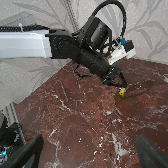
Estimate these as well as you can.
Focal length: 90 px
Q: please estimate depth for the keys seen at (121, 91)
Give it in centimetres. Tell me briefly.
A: About 36.1 cm.
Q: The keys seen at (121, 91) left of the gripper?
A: No
